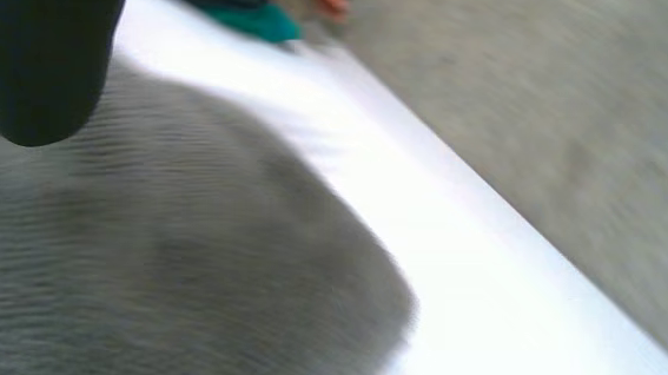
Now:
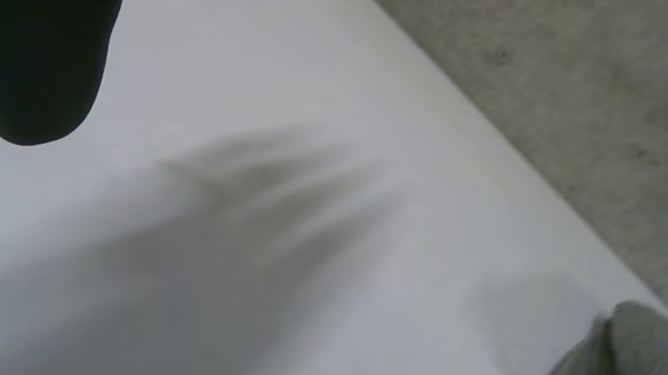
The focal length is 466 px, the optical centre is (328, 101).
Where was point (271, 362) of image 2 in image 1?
out of view
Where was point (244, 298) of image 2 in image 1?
out of view
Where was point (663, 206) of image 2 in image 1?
out of view
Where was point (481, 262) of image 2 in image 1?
out of view
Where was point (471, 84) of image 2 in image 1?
[662, 326]
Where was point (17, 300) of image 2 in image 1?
out of view
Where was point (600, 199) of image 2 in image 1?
out of view
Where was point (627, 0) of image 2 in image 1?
out of view
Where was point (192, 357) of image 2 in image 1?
out of view
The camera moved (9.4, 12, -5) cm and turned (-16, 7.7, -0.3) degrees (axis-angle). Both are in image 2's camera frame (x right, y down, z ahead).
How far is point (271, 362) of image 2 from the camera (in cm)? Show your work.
Match in image 1: out of view, so can't triangulate
Depth: about 18.5 cm
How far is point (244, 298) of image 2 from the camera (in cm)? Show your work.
Match in image 1: out of view, so can't triangulate
Depth: about 19.8 cm
